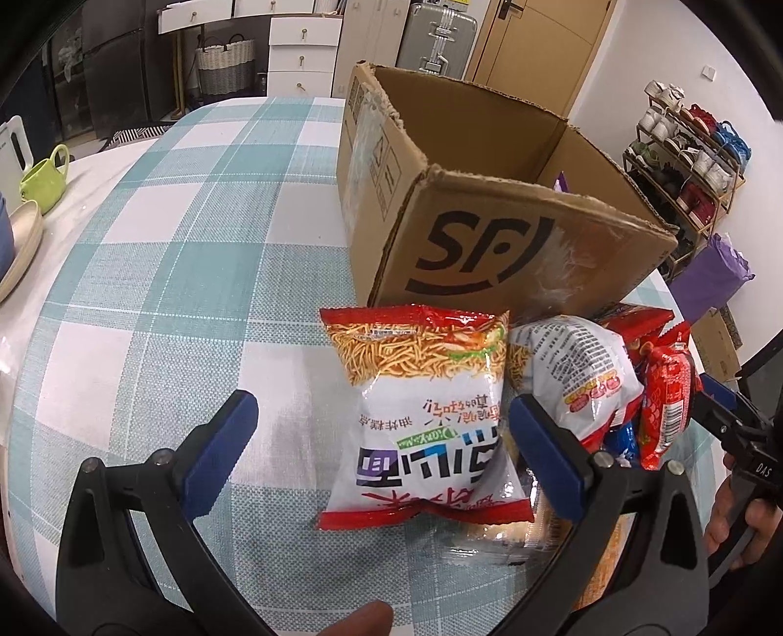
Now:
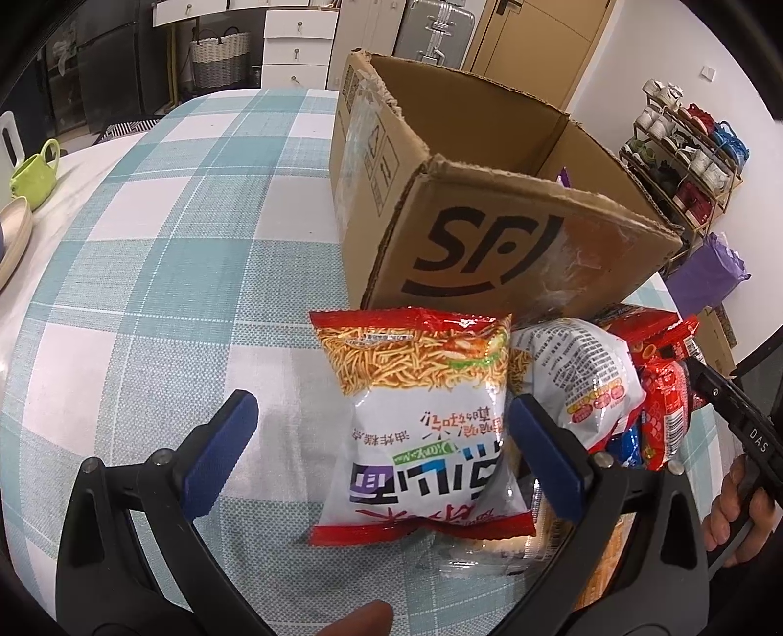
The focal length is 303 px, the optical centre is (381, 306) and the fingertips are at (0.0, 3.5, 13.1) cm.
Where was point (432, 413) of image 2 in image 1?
[434, 401]
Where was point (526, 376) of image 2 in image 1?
[525, 371]
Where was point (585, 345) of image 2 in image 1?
[581, 339]
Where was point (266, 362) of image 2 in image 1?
[278, 358]
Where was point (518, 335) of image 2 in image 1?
[517, 331]
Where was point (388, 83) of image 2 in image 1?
[391, 96]
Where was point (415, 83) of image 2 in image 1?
[417, 95]
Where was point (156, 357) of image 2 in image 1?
[172, 353]
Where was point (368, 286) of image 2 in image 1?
[374, 286]
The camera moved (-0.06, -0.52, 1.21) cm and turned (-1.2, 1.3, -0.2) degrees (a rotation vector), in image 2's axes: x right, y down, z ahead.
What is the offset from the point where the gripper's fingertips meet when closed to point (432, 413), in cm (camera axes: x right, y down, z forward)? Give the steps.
In image 1: (434, 401)
Lens distortion: too large to triangulate
Depth ≈ 11.1 cm
Right of the camera ≈ 2.0 cm
Down from the camera ≈ 4.2 cm
From the fingertips = (right, down, depth) - fingertips = (2.0, 4.2, 11.1) - (0.0, 3.5, 13.1) = (2.0, 0.7, -2.0) cm
Between the fingers? maybe
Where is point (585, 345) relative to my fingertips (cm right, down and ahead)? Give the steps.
In image 1: (581, 339)
Lens distortion: too large to triangulate
Depth ≈ 13.8 cm
Right of the camera ≈ 11.3 cm
Down from the camera ≈ 2.1 cm
From the fingertips = (right, down, depth) - fingertips = (11.3, 2.1, 13.8) - (0.0, 3.5, 13.1) = (11.3, -1.4, 0.7) cm
Between the fingers? no
